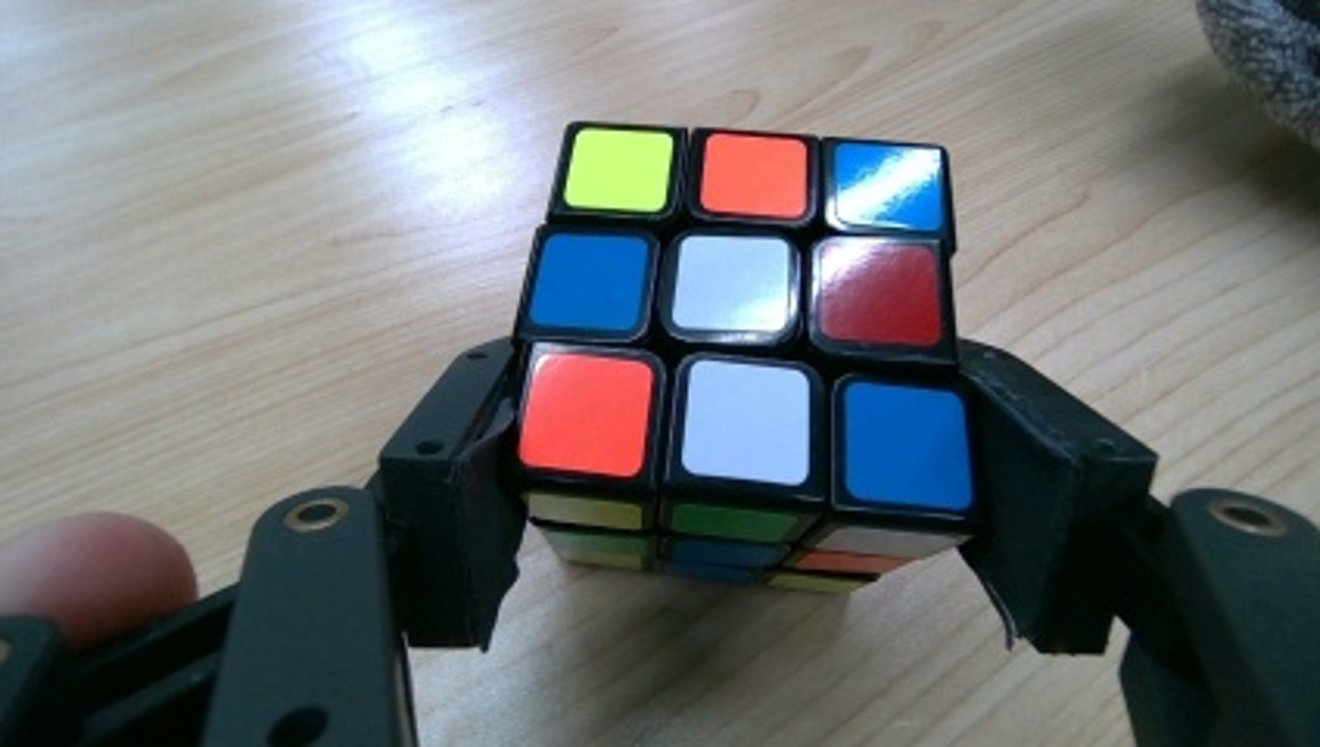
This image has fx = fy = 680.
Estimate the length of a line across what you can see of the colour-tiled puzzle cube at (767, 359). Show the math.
Physical size ≈ 4.9 cm
Edge pixels: (520, 346), (952, 370)
Size in the image = √((952 - 520)² + (370 - 346)²) = 433 px
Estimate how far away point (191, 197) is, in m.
0.20
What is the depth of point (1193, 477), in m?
0.14
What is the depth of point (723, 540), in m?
0.08
